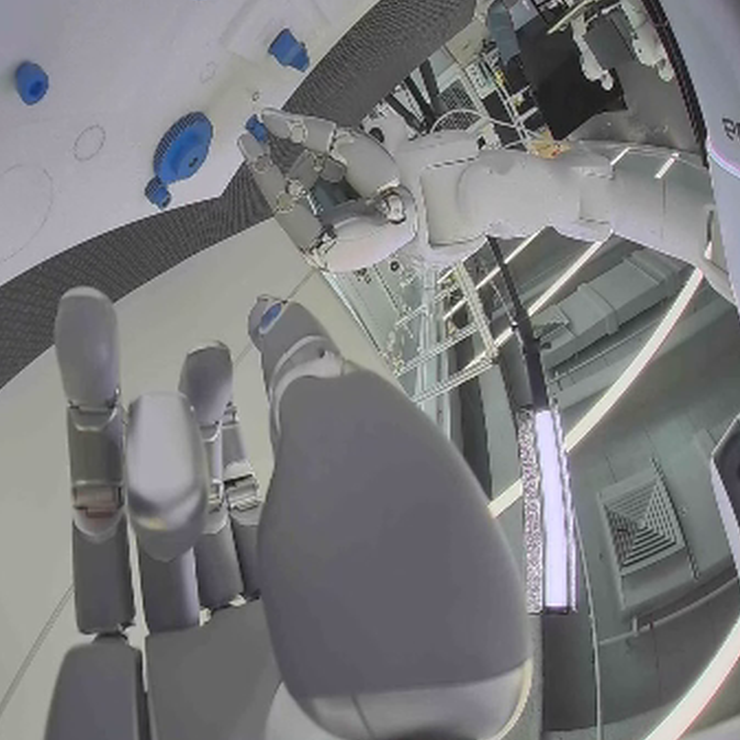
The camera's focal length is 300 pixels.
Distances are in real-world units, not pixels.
The direct distance between point (479, 444) and point (60, 178) works out to 330 cm.
Comparing point (227, 273) and point (106, 255), the more distant object is point (227, 273).
In camera coordinates, point (543, 310) has a depth of 376 cm.
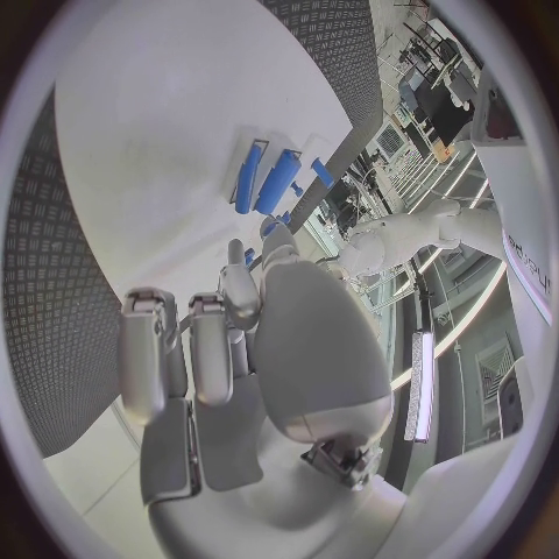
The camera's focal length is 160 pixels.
The direct distance between point (210, 278) and point (252, 121) works out to 25 cm.
Comparing point (210, 278) and point (211, 233), the more distant object is point (210, 278).
In camera coordinates, point (252, 121) has a depth of 9 cm.
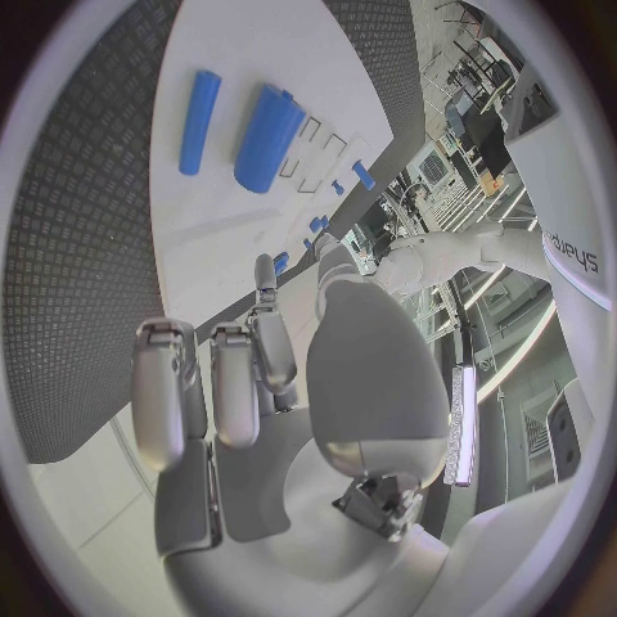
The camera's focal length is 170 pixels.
The direct distance between point (250, 120) and point (161, 297) works out to 18 cm.
Comparing point (250, 120) and point (441, 277), the more distant object is point (441, 277).
In camera coordinates, point (292, 207) has a depth of 24 cm.
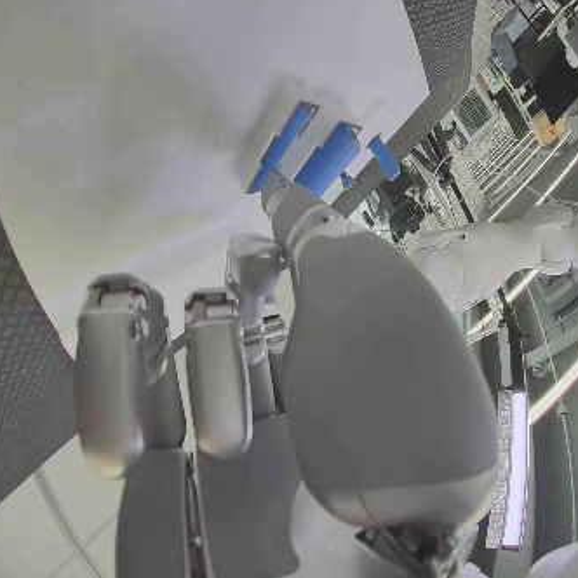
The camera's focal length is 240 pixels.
The direct distance between point (315, 180) and point (364, 98) works out to 7 cm.
Comparing point (208, 159) and point (138, 272), the more distant object is point (138, 272).
In camera coordinates, point (119, 244) has a depth of 10 cm.
